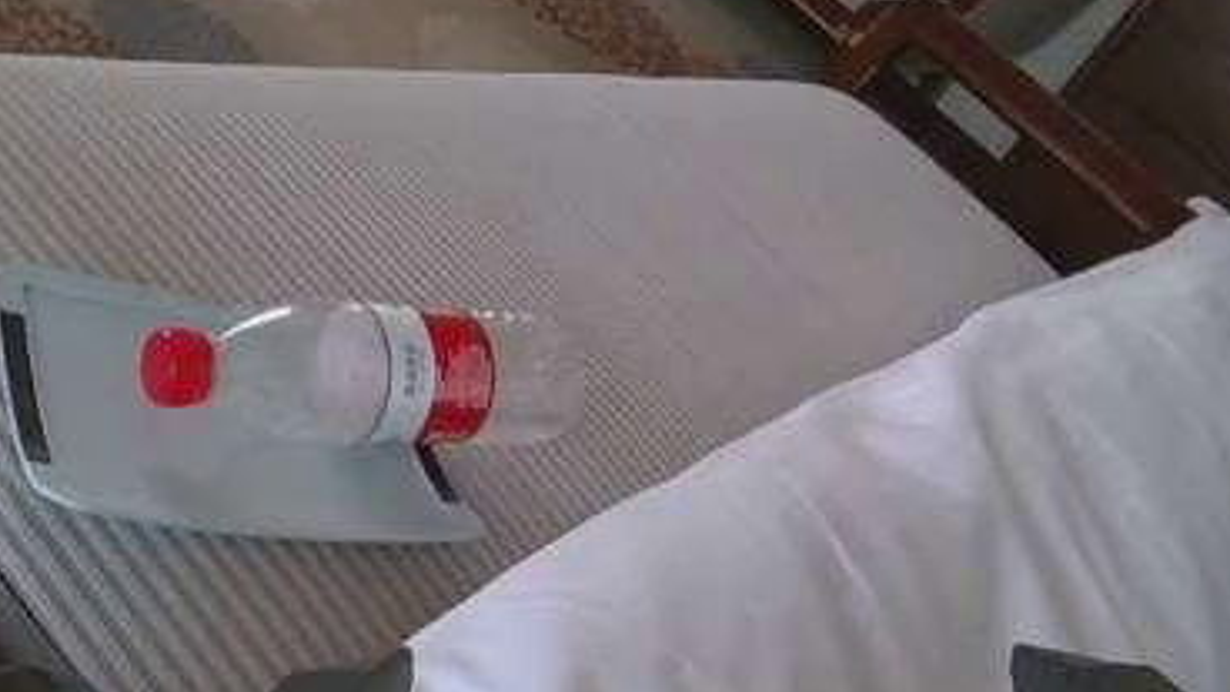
How wide does the bottle measure? No need to be exact.
Approx. 6 centimetres.

Say the depth of the bottle. No need to be exact.
Approx. 55 centimetres.

The white duvet near 1184,463 is how far from the camera? No need to be exact.
Approx. 69 centimetres.

